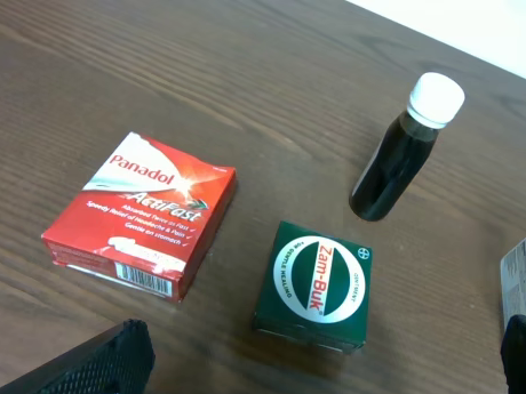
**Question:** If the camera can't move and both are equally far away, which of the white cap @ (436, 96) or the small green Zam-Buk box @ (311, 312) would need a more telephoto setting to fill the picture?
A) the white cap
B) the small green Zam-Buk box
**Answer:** A

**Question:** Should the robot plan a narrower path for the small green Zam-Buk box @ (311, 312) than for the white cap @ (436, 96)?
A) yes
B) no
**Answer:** B

